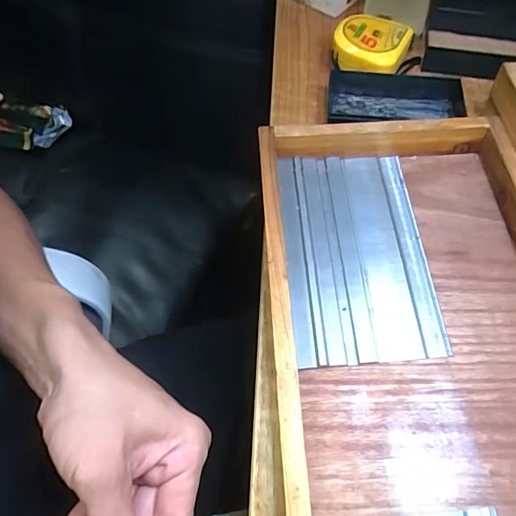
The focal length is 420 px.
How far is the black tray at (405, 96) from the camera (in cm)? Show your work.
Edge pixels: (327, 96), (463, 96)
True size ≈ 12.7 cm
Size in the image = 463 − 327 = 136 px
Depth = focal length × true size / size in the image = 420 × 12.7 / 136 = 39.2 cm
